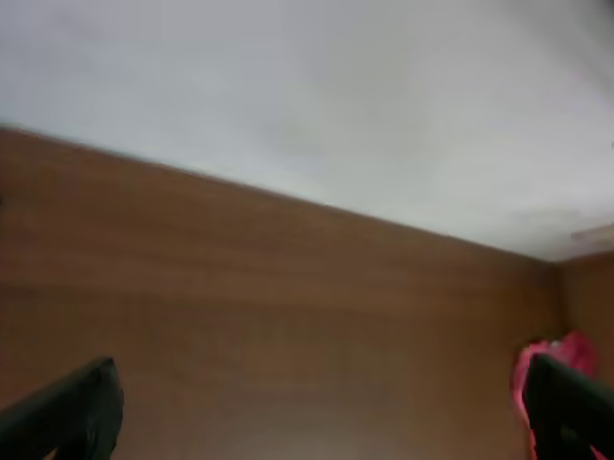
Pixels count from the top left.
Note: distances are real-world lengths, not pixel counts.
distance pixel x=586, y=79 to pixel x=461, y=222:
377 millimeters
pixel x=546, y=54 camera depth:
314 millimeters
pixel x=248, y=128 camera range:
416 millimeters
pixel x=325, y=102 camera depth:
377 millimeters
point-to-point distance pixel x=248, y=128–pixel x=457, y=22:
214 millimeters
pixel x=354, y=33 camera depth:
297 millimeters
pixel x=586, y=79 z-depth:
343 millimeters
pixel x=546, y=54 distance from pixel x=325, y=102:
183 millimeters
